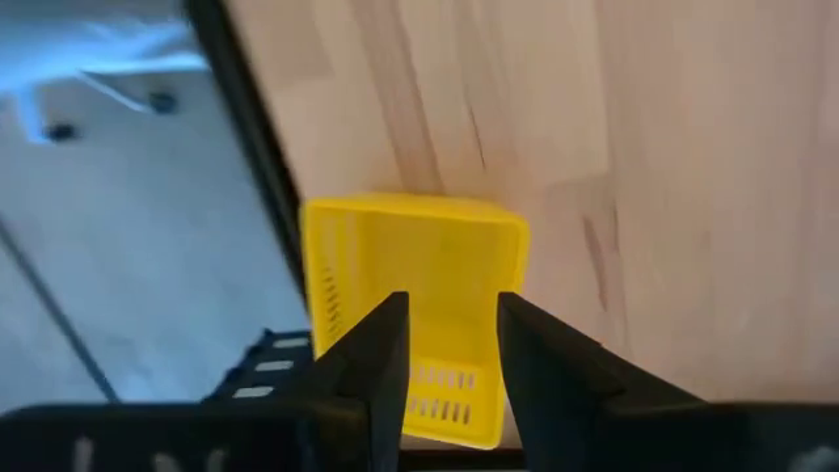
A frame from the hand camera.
(1) The yellow basket at (435, 247): still ahead of the fingertips after they advance 340 mm in the direction they face? Answer yes or no.
Solution: No
